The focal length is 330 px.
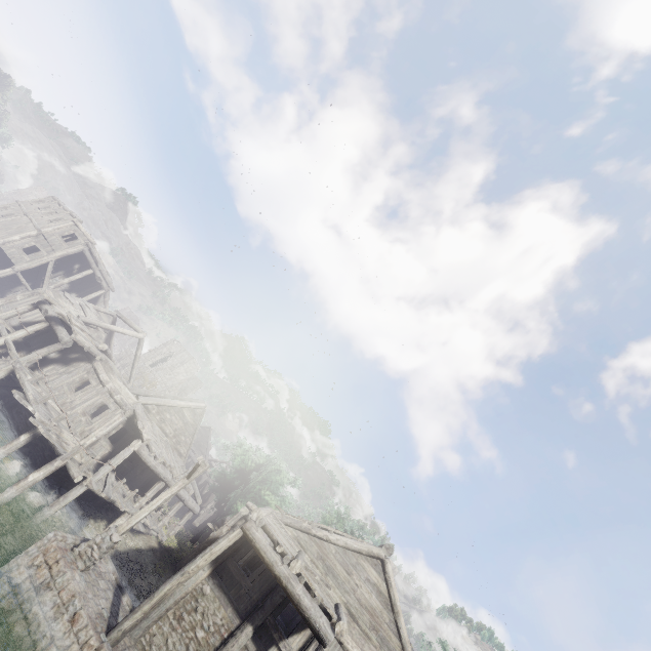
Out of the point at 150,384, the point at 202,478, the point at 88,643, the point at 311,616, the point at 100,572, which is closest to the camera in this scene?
the point at 88,643

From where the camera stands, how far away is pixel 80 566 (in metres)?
10.8

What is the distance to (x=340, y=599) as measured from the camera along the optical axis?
12.9m

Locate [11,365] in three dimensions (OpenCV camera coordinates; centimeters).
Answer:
(-1573, 202, 1642)

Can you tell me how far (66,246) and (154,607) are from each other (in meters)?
29.0

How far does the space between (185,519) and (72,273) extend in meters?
24.5

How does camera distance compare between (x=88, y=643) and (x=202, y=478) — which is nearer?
(x=88, y=643)

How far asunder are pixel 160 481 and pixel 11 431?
765cm

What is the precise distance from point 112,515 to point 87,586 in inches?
420

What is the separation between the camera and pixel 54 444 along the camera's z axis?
14151 millimetres

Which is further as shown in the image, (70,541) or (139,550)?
(139,550)

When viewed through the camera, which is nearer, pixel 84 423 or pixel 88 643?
pixel 88 643

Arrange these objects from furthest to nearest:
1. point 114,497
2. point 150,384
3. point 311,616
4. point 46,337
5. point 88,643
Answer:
point 150,384 → point 46,337 → point 114,497 → point 311,616 → point 88,643

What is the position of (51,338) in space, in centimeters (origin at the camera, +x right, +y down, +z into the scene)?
(-1744, 87, 2086)

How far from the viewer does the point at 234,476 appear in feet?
114

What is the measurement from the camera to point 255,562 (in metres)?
24.5

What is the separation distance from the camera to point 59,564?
10075 mm

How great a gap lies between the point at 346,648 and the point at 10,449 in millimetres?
15450

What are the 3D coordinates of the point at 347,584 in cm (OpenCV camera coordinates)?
(85, 1045, 1318)

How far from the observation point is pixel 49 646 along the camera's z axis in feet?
29.6

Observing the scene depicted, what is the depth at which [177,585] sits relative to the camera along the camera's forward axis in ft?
35.2

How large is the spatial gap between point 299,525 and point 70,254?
96.2 feet

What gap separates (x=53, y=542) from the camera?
10.4m
